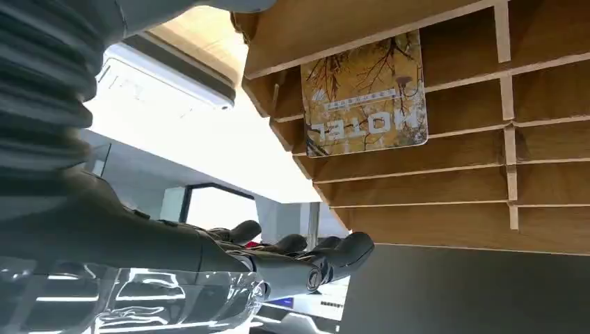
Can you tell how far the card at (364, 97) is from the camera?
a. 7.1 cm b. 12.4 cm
b.
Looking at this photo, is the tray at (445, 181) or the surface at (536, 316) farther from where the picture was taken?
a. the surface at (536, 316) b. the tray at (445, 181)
a.
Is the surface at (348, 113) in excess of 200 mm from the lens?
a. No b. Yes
a.
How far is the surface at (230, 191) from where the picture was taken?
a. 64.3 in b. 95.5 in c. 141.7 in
c.
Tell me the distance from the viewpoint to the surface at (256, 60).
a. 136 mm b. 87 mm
a.
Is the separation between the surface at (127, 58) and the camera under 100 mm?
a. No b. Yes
a.
